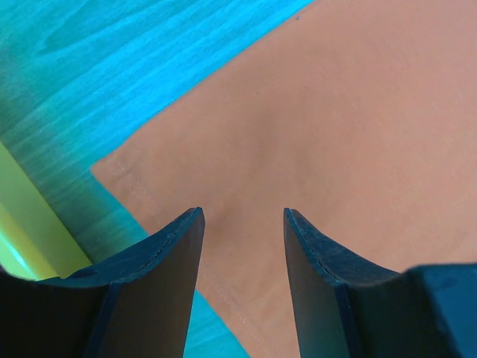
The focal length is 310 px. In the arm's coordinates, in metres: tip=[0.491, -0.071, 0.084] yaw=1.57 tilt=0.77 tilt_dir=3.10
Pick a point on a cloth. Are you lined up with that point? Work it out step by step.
Cloth: pixel (358, 118)
Spot straight below the gripper: (243, 193)
Error right in the picture ≈ 0.078 m
Error up in the picture ≈ 0.050 m
Picture right, in the arm's axes = (cos(yaw), sin(yaw)) = (cos(1.57), sin(1.57)) = (0.001, 1.000)
Picture up, in the arm's axes = (-sin(yaw), cos(yaw)) = (-1.000, 0.001)
Move = error right × picture right + error up × picture up = 0.078 × (0.001, 1.000) + 0.050 × (-1.000, 0.001) = (-0.050, 0.078) m
Target = tip + move = (0.491, -0.071) + (-0.050, 0.078) = (0.441, 0.007) m
Length of the move = √((-0.050)² + 0.078²) = 0.093 m
Lined up (within 0.02 m)? 0.093 ≥ 0.02, so no
